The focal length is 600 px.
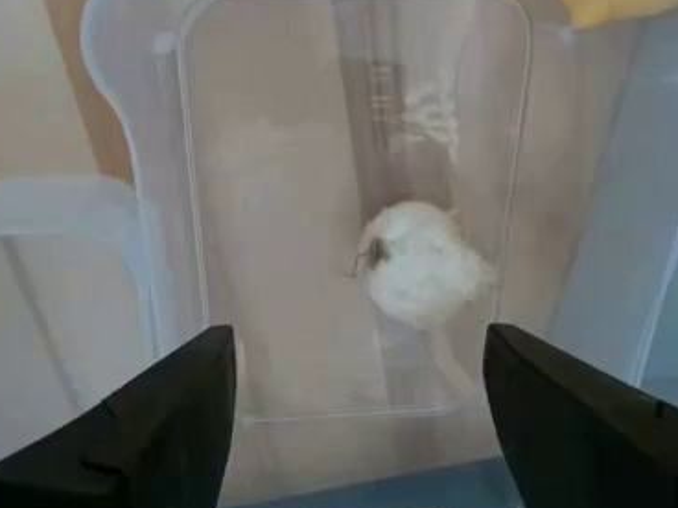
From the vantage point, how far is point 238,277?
23.1 centimetres

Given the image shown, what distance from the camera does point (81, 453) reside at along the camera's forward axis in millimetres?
60

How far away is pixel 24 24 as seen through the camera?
0.183m

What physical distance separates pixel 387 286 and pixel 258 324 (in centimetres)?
6.7

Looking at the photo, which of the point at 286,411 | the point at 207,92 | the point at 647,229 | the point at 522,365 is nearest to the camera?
the point at 522,365

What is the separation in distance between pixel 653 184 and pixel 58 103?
0.677 ft

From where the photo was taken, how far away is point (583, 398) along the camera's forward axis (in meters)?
0.077

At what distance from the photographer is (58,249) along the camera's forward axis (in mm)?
216

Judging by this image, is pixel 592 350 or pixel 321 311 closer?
pixel 321 311

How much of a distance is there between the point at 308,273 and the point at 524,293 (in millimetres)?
91

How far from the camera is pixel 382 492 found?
10.62 inches

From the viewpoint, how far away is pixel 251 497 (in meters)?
0.280

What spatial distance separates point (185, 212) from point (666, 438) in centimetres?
17.9

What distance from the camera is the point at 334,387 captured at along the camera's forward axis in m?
0.260

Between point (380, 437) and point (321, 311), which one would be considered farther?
point (380, 437)

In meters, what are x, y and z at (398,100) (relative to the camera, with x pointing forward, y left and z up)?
(0.210, -0.021, 0.054)

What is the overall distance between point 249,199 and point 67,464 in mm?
166

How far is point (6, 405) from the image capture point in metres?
0.242

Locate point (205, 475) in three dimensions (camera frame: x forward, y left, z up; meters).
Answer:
(0.084, 0.019, -0.032)

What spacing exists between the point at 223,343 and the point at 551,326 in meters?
0.199

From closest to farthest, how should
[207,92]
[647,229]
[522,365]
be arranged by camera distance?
[522,365] → [207,92] → [647,229]

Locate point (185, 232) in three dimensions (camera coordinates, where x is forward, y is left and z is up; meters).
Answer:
(0.219, 0.058, 0.008)

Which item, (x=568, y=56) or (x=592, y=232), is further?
(x=592, y=232)
